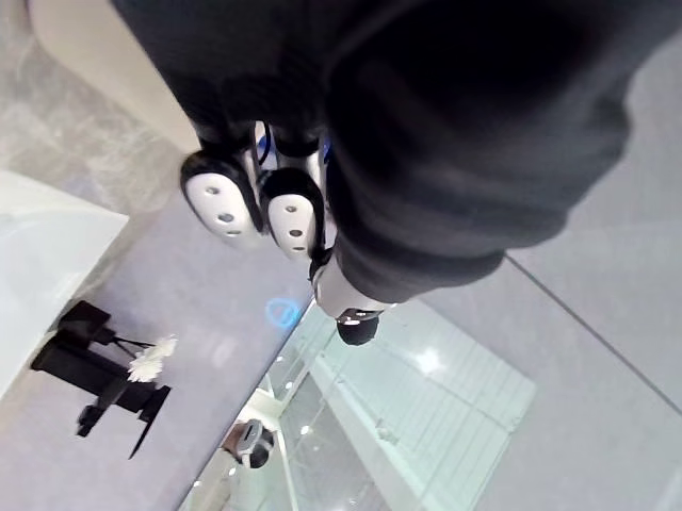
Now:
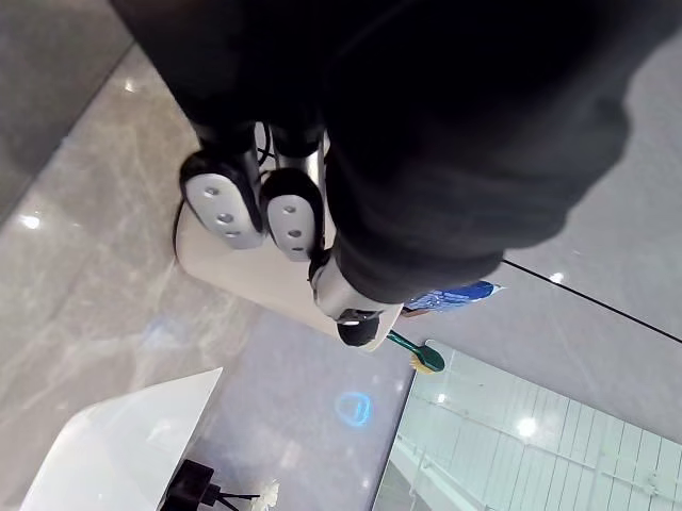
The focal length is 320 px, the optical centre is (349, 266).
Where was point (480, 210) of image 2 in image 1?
on the gripper
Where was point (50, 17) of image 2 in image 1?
out of view
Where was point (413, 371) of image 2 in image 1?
hidden
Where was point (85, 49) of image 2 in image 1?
out of view
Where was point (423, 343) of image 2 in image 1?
hidden
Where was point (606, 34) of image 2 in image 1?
on the gripper
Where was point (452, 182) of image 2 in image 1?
on the gripper
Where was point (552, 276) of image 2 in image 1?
hidden
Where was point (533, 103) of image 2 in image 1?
on the gripper
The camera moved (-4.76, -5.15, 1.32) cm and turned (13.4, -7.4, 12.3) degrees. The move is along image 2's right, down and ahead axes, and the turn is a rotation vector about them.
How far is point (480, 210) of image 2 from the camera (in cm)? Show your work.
Match in image 1: it moves with the camera, so can't triangulate
Depth ≈ 6.1 cm
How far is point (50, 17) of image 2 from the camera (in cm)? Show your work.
Match in image 1: out of view, so can't triangulate
Depth ≈ 8.7 cm
